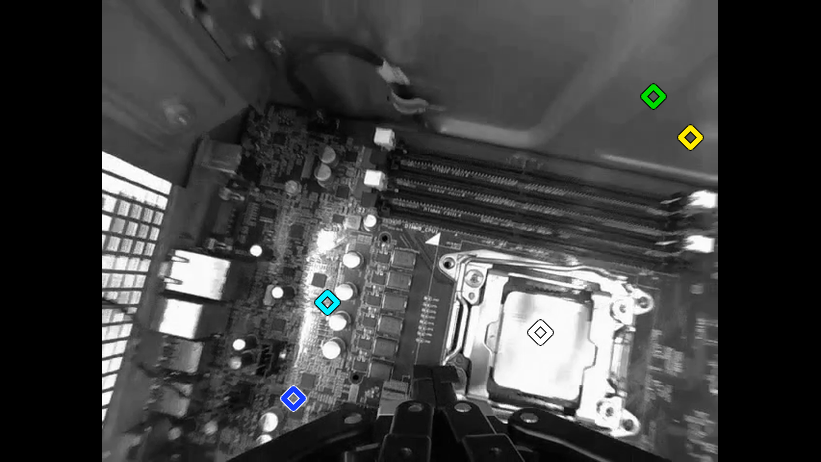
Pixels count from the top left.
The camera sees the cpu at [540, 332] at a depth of 17.2 centimetres.
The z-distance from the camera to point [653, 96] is 13.3 centimetres.
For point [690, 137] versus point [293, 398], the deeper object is point [293, 398].
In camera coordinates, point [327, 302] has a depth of 18.2 centimetres.
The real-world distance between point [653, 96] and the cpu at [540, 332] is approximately 10.4 centimetres.
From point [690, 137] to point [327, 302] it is 17.1 centimetres.
